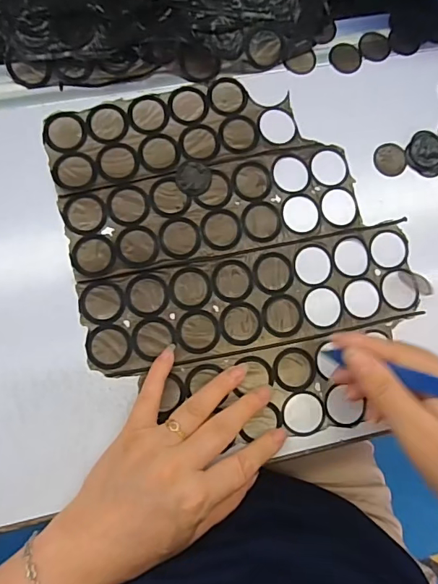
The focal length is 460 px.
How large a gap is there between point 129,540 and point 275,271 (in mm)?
209

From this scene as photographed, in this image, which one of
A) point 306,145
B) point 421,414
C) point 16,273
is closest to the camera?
point 421,414

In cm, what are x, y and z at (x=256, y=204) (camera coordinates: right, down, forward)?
(3.0, -7.0, 36.2)

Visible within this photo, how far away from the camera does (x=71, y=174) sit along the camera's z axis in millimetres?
347

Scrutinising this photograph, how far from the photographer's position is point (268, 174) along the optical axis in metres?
0.364

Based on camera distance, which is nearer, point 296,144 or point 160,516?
point 160,516

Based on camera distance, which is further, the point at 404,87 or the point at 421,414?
the point at 404,87

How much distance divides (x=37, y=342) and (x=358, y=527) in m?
0.294

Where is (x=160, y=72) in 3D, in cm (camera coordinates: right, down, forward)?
(-4.8, -17.9, 36.7)

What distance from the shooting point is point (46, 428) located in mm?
328

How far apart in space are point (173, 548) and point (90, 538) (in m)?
0.051

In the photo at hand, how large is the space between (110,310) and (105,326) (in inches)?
0.48

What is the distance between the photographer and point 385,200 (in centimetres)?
37.3

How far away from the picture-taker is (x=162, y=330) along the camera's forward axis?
13.50 inches

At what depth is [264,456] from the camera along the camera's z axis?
12.59 inches

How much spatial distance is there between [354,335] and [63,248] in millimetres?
220

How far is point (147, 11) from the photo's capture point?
0.332m

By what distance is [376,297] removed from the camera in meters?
0.363

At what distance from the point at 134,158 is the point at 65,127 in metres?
0.058

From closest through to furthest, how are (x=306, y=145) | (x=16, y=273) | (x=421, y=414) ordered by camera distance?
(x=421, y=414) → (x=16, y=273) → (x=306, y=145)

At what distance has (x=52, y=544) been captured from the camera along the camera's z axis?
0.285 m

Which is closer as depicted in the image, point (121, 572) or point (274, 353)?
point (121, 572)

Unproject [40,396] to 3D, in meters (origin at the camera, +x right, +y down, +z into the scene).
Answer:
(-0.129, 0.075, 0.329)
